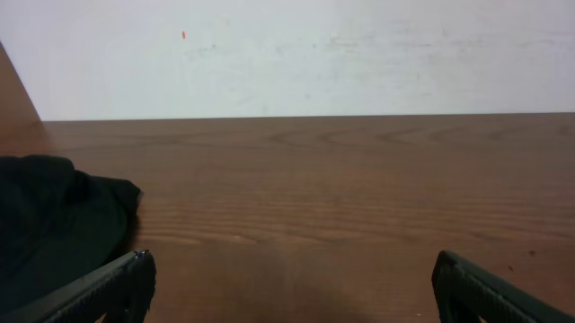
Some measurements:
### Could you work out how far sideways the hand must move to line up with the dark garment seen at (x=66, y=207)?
0.238 metres left

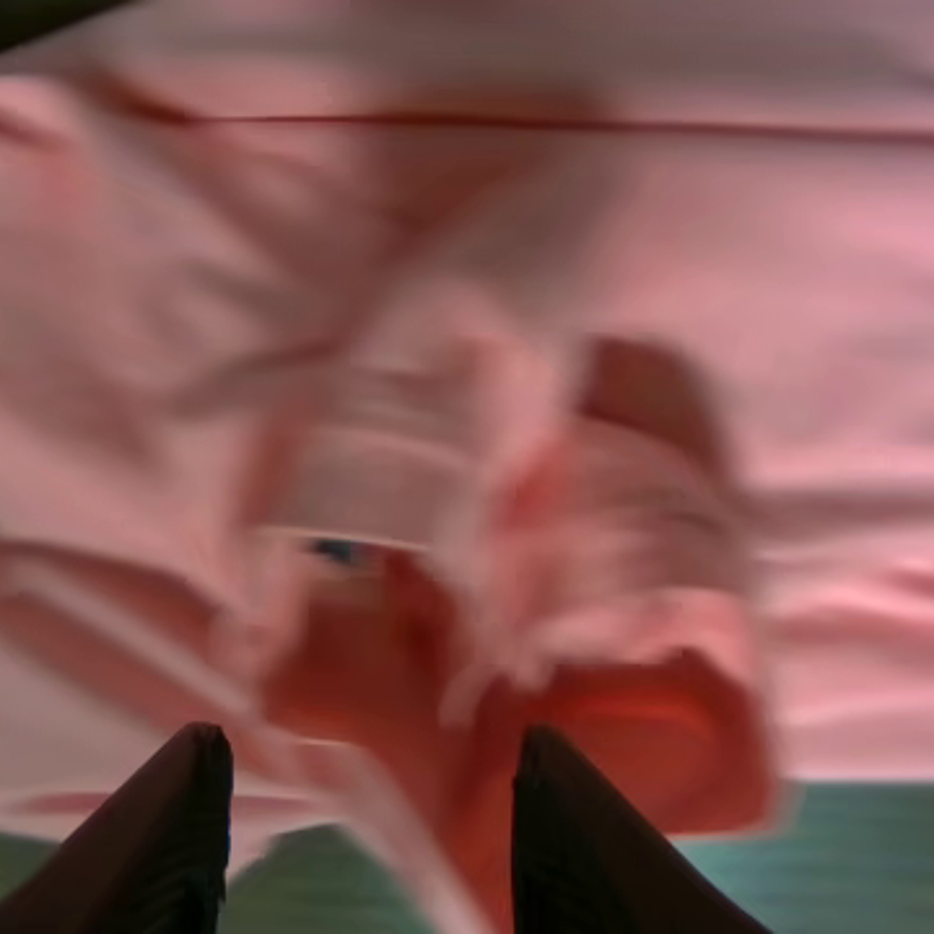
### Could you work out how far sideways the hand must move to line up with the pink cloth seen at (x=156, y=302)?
0.042 metres left

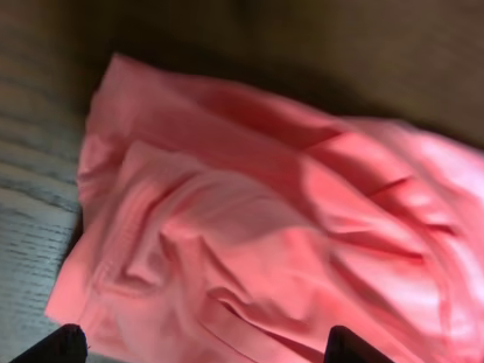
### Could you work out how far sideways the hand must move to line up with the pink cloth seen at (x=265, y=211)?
0.028 metres right

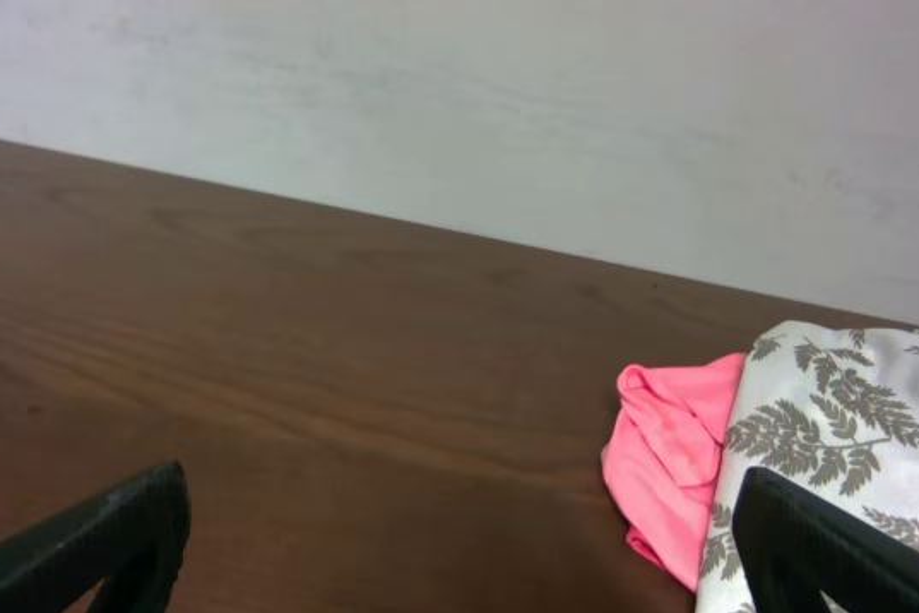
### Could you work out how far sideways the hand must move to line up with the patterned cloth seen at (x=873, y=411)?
0.227 metres right

